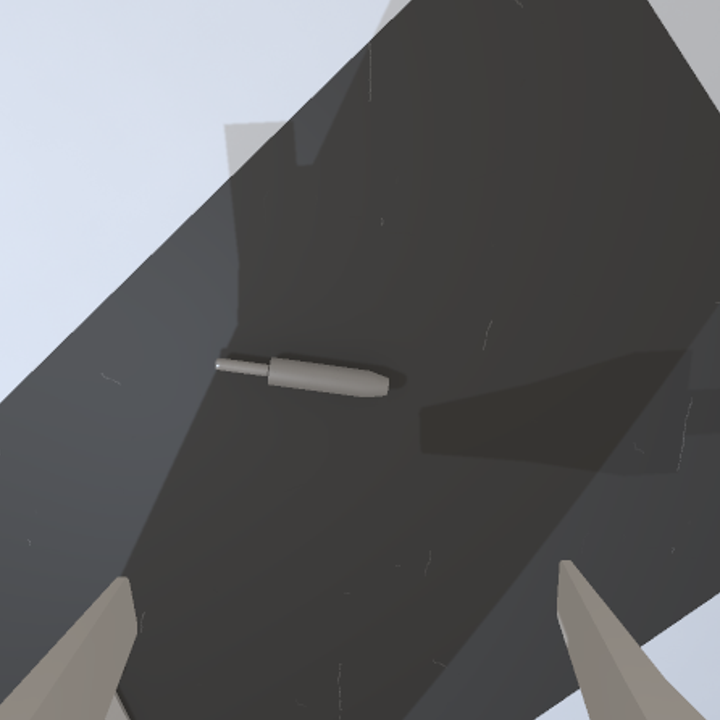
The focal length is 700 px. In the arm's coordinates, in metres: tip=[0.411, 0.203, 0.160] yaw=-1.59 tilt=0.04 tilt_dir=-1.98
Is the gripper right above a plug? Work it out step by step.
Plug: pixel (312, 376)
Spot straight below the gripper: (344, 434)
Offset right in the picture: about -0.009 m
Offset up in the picture: about 0.026 m
Picture right, in the arm's axes = (cos(yaw), sin(yaw)) = (cos(-1.59), sin(-1.59)) = (-0.019, -1.000)
Picture up, in the arm's axes = (-sin(yaw), cos(yaw)) = (1.000, -0.019)
Move = offset right * picture right + offset up * picture up = -0.009 * (-0.019, -1.000) + 0.026 * (1.000, -0.019) = (0.026, 0.009) m
Goal = tip + move = (0.411, 0.203) + (0.026, 0.009) = (0.437, 0.212) m
Length of the move = sqrt(0.026^2 + 0.009^2) = 0.028 m
Lined up (within 0.02 m)? 0.028 >= 0.02, so no
